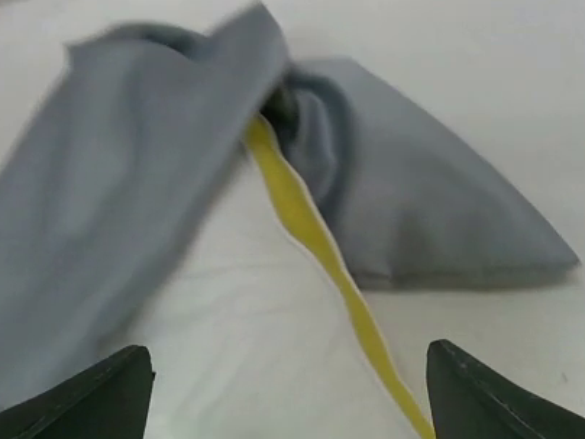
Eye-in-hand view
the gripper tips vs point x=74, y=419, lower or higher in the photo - Higher.
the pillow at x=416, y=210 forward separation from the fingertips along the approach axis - 5.9 in.
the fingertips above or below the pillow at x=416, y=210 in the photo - Below.
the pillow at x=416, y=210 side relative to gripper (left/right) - Right.
